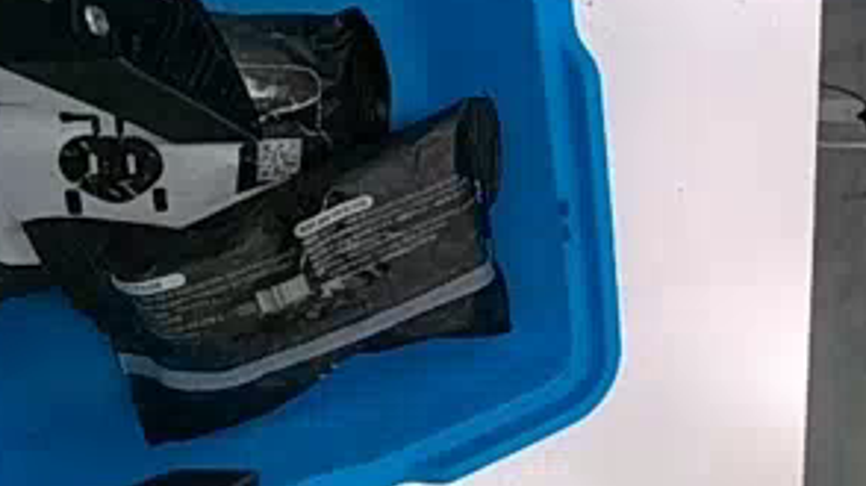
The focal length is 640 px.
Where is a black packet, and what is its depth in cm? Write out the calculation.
Pixel: (340, 269)
Edges: (105, 332), (488, 225)
Size in pixels = √((488 − 105)² + (332 − 225)²) = 398 px
True size ≈ 11.7 cm
Depth = focal length × true size ÷ size in pixels = 640 × 11.7 ÷ 398 = 18.8 cm
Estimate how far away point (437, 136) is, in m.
0.191
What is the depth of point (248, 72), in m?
0.185
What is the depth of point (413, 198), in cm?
19.1
